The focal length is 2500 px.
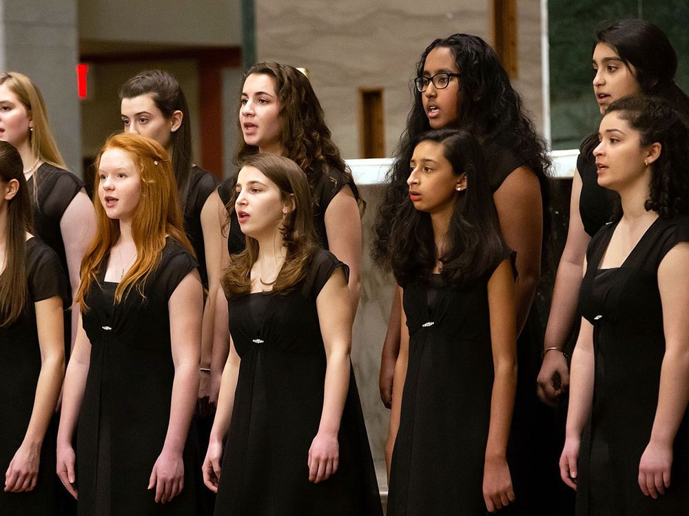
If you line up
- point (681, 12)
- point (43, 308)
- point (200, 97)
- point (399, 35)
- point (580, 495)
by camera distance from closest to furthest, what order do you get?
point (580, 495) → point (43, 308) → point (681, 12) → point (399, 35) → point (200, 97)

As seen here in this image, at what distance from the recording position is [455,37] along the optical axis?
8422 mm

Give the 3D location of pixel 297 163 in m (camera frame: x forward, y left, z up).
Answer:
(8.55, 0.16, 0.32)

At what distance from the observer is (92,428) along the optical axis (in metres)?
8.25

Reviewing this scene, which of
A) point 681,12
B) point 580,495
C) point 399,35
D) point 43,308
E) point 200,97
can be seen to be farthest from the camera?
point 200,97

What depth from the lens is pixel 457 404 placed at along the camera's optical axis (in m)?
7.45

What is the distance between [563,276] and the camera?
810 centimetres

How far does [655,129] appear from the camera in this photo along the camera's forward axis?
7.02 m

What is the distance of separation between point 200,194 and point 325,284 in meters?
1.56

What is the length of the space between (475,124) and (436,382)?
116 centimetres

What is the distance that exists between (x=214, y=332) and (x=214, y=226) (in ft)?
1.46

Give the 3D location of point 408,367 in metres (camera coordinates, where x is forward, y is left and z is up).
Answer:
(7.65, -0.20, -0.34)

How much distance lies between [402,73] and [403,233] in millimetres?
10990

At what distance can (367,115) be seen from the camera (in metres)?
19.0

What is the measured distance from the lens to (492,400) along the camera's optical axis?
7.35m

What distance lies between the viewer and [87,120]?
29.5 meters

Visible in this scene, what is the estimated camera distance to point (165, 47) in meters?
26.6

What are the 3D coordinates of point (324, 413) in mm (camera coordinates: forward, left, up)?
(7625, 62, -475)

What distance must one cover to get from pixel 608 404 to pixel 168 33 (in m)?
19.1

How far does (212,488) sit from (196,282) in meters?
0.72

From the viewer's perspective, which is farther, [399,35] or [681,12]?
[399,35]

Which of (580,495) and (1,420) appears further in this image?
(1,420)
